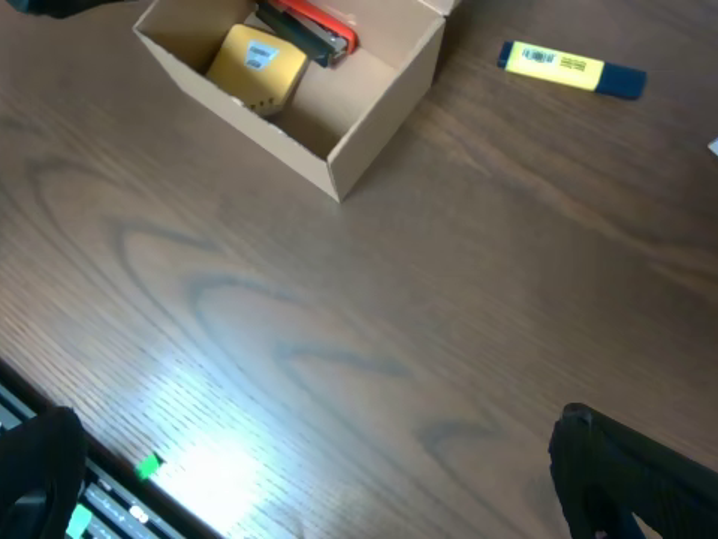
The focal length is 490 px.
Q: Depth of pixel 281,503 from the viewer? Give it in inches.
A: Around 16 in
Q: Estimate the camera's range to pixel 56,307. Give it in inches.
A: Around 17 in
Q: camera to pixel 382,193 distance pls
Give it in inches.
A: Around 17 in
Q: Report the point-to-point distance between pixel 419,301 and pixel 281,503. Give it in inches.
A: Around 8 in
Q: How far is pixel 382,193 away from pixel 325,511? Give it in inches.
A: Around 11 in
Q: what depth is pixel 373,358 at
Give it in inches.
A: Around 16 in
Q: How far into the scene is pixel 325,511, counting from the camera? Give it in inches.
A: Around 16 in
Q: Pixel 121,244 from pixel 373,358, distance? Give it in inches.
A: Around 10 in
